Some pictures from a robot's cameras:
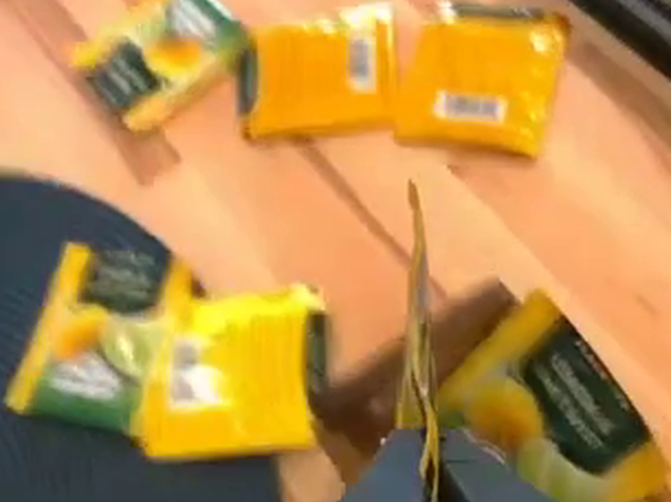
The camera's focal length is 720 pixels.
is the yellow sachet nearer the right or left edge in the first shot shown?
Right.
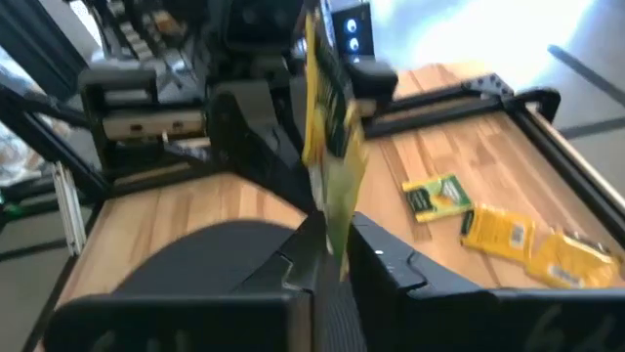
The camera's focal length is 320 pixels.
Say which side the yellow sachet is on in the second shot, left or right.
Right.
